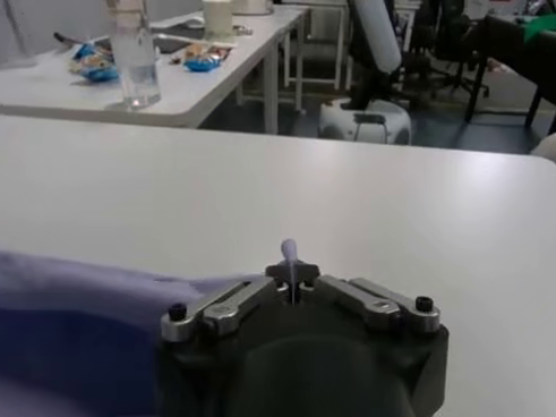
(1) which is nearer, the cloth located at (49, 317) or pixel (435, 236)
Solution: the cloth located at (49, 317)
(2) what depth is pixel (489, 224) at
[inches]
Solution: 15.3 inches
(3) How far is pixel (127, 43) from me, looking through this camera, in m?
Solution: 0.670 metres
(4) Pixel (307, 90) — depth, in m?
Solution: 3.645 metres
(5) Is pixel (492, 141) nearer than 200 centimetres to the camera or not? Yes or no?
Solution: no
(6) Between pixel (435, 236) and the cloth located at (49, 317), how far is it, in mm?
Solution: 345 millimetres
